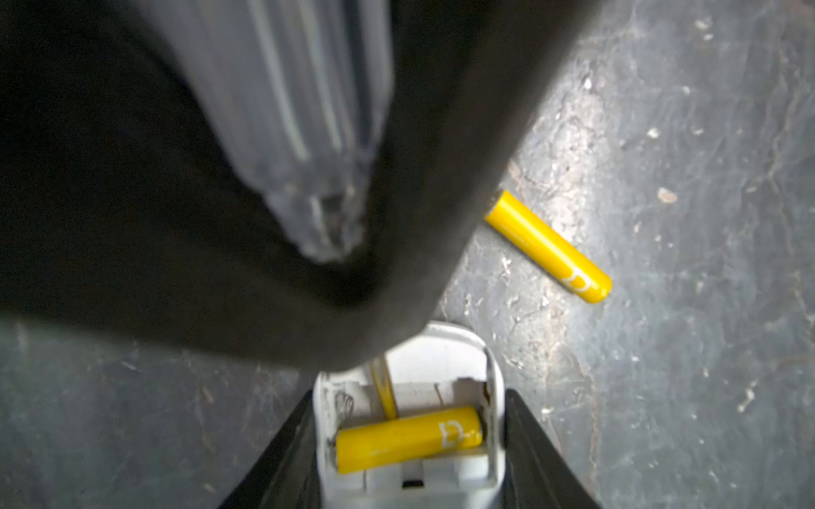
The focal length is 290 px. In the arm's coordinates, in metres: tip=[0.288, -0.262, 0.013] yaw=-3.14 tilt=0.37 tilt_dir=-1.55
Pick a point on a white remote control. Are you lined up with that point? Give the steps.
White remote control: pixel (441, 348)
Spot straight below the gripper: (410, 410)
Offset right in the picture ~ 0.009 m
Offset up in the picture ~ 0.024 m
Picture right, in the arm's axes = (cos(yaw), sin(yaw)) = (cos(-3.14), sin(-3.14)) = (-1.000, -0.002)
Picture up, in the arm's axes = (-sin(yaw), cos(yaw)) = (0.002, -1.000)
Move = offset right * picture right + offset up * picture up = 0.009 * (-1.000, -0.002) + 0.024 * (0.002, -1.000) = (-0.009, -0.024) m
Goal = tip + move = (0.288, -0.262) + (-0.009, -0.024) = (0.279, -0.286) m
Length of the move = sqrt((-0.009)**2 + (-0.024)**2) = 0.026 m
Lined up (within 0.02 m)? 0.026 >= 0.02, so no
